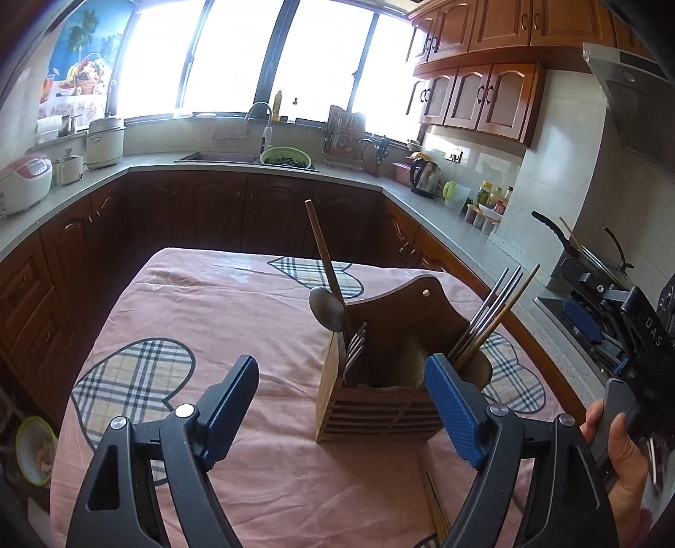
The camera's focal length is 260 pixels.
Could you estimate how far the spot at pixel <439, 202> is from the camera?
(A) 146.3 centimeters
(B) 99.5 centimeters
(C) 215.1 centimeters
A
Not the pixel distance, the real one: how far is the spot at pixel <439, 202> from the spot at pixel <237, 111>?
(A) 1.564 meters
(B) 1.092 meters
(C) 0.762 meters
A
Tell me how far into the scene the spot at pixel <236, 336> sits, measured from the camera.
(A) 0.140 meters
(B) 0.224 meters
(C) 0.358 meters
C
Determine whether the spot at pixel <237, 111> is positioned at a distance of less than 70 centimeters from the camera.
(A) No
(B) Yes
A
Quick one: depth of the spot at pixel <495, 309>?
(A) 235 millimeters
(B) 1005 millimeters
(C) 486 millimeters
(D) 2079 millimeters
A
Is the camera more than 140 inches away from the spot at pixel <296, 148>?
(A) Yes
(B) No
B
